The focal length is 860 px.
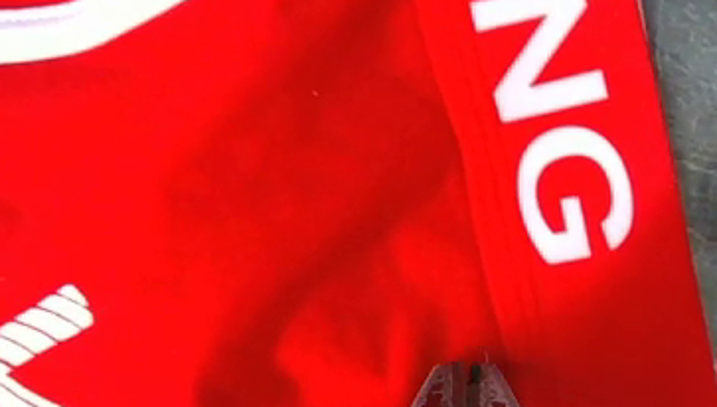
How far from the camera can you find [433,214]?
0.478 feet

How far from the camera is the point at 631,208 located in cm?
13.7

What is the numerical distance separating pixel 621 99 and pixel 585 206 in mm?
18

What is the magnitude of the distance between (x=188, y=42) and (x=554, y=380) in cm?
8.3

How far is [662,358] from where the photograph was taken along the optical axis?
138 mm

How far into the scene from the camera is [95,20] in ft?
0.502

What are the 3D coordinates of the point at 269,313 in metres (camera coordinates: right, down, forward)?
(-0.015, 0.019, 0.149)

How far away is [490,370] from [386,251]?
28 mm

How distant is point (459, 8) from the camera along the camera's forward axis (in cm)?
13.9

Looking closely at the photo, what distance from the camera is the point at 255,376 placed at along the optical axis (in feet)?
0.490

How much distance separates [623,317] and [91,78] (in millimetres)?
98

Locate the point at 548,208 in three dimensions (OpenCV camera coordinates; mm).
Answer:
(31, 1, 139)

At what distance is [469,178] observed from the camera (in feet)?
0.467

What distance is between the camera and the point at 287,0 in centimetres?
14.5

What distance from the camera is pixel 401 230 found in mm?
147

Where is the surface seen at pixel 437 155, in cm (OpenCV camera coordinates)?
(1.4, -0.8, 14.5)

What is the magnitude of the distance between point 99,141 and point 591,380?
92 mm

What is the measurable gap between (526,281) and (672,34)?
0.049m
